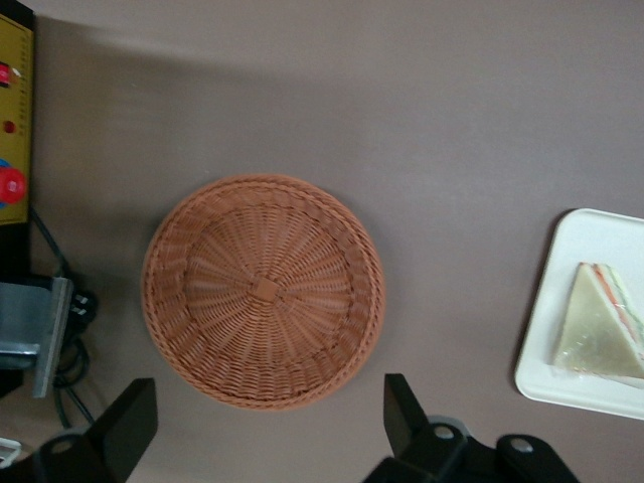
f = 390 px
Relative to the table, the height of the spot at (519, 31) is 0.0 cm.
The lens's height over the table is 50.6 cm.
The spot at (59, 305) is 7.7 cm above the table.
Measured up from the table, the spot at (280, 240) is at 1.7 cm.
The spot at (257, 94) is 0.0 cm above the table.
